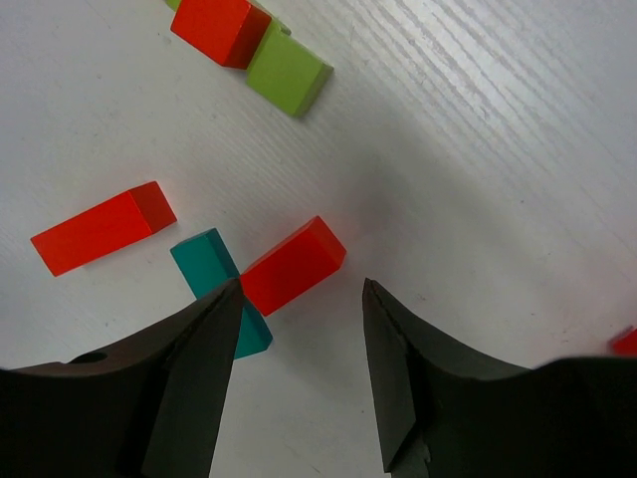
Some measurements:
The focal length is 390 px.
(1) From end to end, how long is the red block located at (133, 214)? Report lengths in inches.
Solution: Probably 3.1 inches.
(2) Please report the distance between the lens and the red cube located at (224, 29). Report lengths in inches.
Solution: Estimated at 5.7 inches.
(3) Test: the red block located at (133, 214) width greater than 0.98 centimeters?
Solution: Yes.
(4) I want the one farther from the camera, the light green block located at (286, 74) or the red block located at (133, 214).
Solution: That would be the red block.
